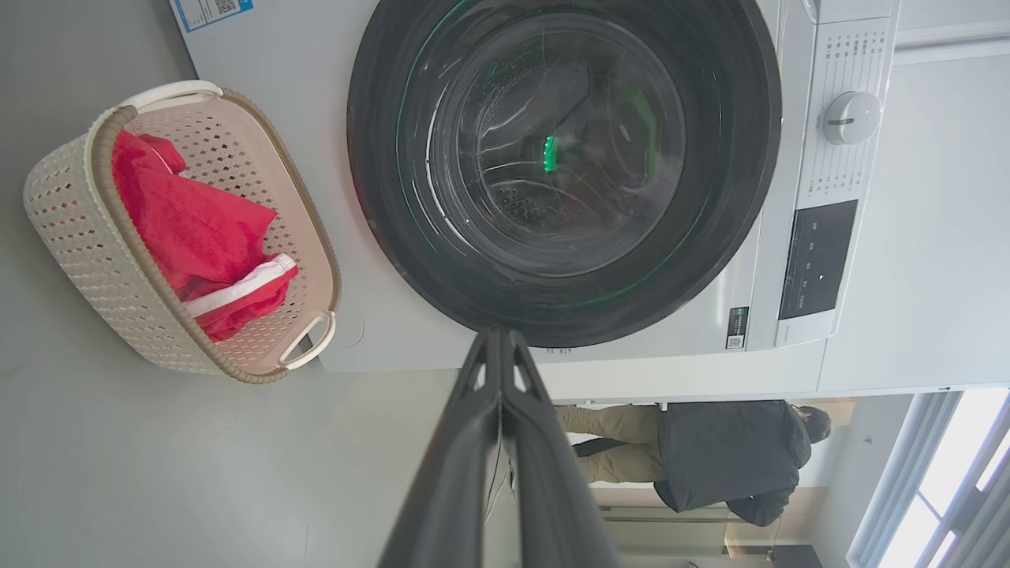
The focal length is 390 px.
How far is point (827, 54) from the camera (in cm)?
37.2
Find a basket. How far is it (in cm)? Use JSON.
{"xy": [226, 168], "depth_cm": 42.0}
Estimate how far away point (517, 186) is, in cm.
48.5
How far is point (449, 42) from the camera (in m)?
0.394
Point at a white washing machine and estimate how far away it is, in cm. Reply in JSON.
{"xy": [594, 190], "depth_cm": 47.4}
